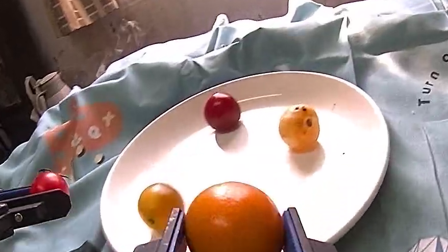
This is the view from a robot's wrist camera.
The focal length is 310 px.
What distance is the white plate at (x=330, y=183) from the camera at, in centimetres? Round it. Looks like 24 centimetres.
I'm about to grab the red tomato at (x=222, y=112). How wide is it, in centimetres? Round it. Somewhere near 4 centimetres.
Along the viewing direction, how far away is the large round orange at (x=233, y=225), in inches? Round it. Depth: 4 inches.
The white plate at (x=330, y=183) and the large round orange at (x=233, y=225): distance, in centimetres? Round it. About 15 centimetres, straight-line.
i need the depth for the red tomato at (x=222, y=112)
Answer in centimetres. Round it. It's roughly 33 centimetres from the lens.
